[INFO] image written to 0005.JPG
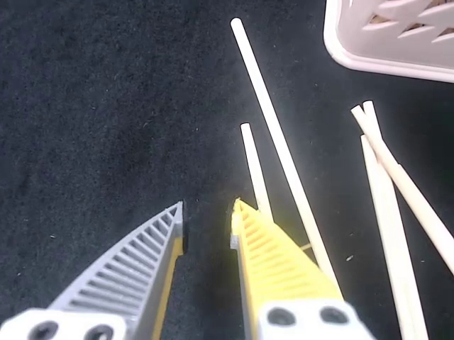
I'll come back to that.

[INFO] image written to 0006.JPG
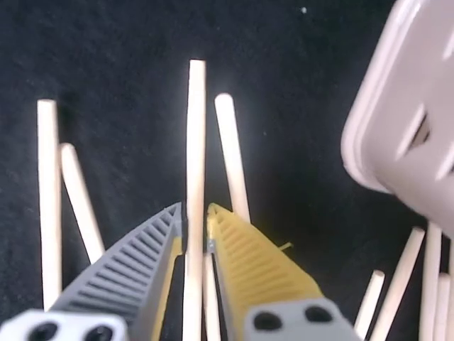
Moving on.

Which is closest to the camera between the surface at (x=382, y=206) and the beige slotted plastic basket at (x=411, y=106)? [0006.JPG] the beige slotted plastic basket at (x=411, y=106)
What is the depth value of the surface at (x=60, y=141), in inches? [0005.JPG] 6.4 inches
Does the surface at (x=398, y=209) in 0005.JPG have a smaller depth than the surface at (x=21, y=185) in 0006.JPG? nope
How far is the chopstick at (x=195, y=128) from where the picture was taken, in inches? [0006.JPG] 3.9 inches
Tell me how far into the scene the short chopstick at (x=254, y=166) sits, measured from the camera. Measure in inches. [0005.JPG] 6.3 inches
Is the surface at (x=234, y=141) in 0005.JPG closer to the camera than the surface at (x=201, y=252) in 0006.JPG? nope
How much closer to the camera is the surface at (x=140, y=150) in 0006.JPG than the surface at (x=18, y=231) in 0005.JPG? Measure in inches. 2.0 inches
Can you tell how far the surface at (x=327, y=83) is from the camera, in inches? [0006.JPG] 3.8 inches
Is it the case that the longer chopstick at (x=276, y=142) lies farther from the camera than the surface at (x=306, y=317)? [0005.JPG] yep
